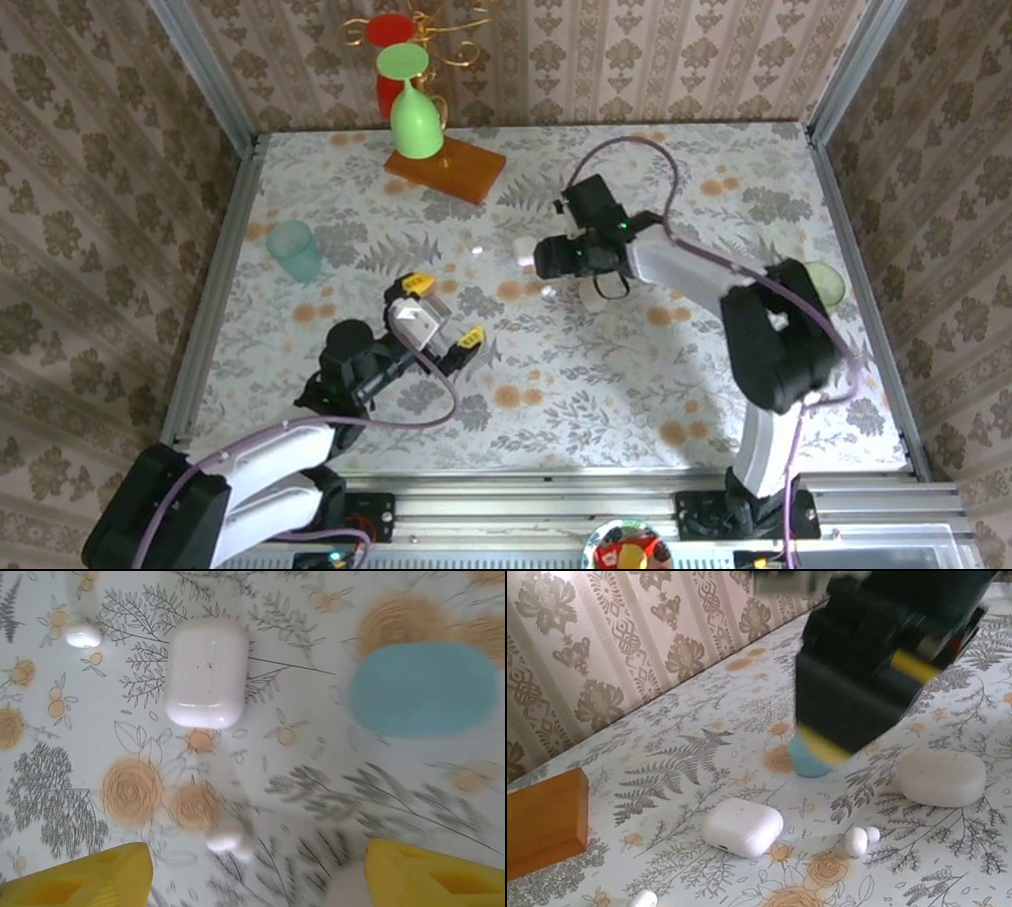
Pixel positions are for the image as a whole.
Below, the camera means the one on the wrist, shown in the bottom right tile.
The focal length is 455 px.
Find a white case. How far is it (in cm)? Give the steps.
Position in the image: (741, 827)
Opposite edges: (705, 816), (778, 837)
Apparent size = sqrt((778 - 705)^2 + (837 - 816)^2) = 76 px
Real size: about 5.8 cm
Depth = focal length * real size / apparent size = 455 * 5.8 / 76 = 34.7 cm
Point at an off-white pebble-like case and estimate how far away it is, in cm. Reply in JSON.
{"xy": [941, 776], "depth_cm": 31.1}
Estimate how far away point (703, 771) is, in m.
0.44
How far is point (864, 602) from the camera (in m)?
0.20
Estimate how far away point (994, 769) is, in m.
0.34
